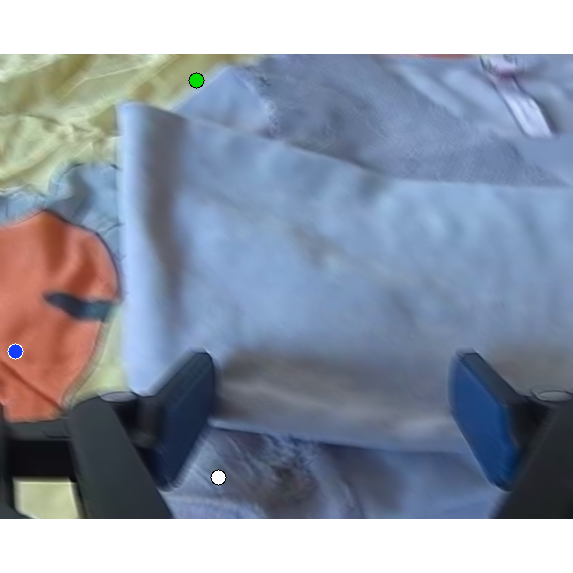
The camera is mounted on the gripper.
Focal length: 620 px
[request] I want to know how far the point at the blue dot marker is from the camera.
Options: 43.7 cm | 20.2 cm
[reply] 20.2 cm
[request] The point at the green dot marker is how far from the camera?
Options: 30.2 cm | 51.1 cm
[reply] 30.2 cm
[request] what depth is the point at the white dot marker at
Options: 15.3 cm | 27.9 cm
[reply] 15.3 cm
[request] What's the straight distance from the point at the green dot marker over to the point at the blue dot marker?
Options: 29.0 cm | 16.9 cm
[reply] 16.9 cm
